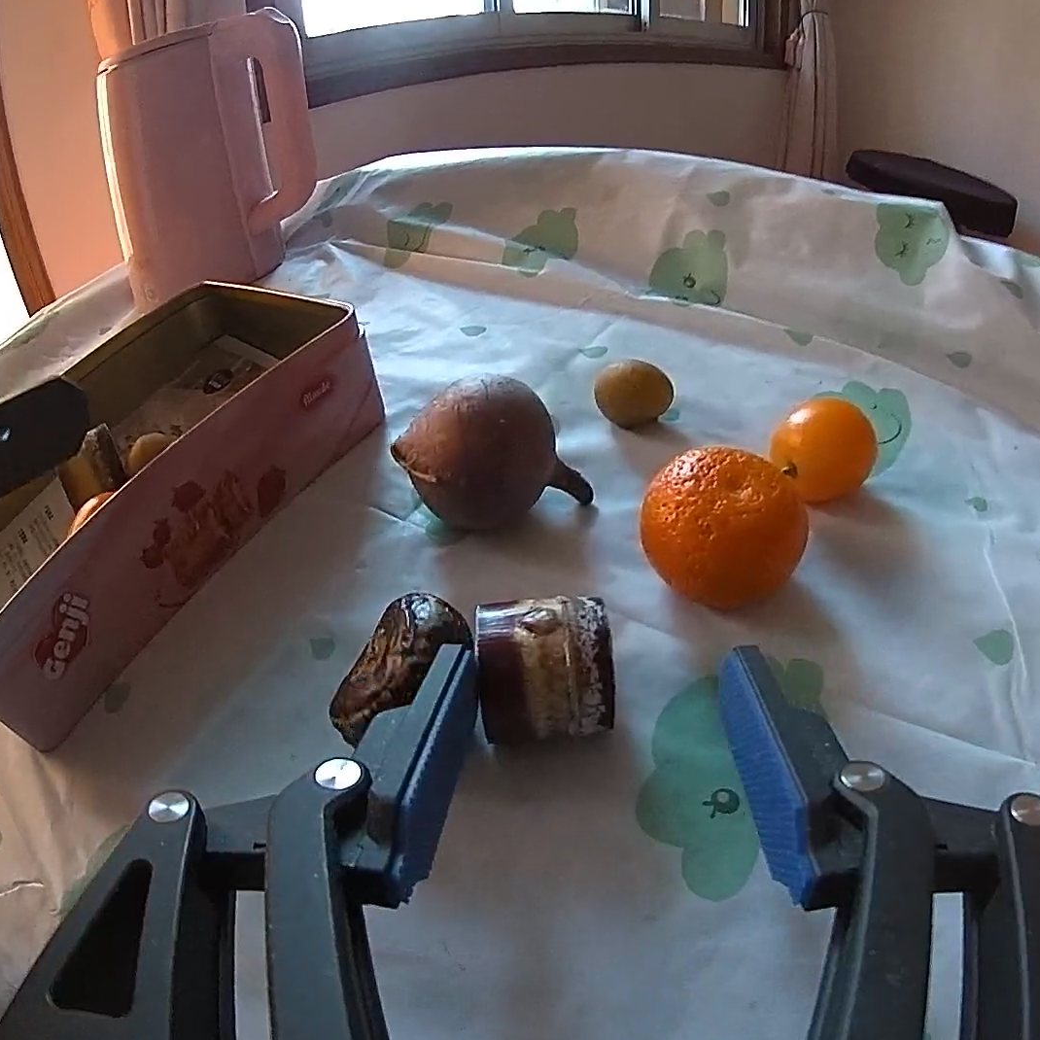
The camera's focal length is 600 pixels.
The longer of the large orange at 725,526 and the small round brown fruit at 634,391 in real life is the large orange.
Compared with the pink kettle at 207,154, the large orange at 725,526 sits to the right in the photo.
The horizontal direction the small round brown fruit at 634,391 must move in the image to reach the pink kettle is left.
In image terms, the vertical direction the large orange at 725,526 must move to reach the pink kettle is up.
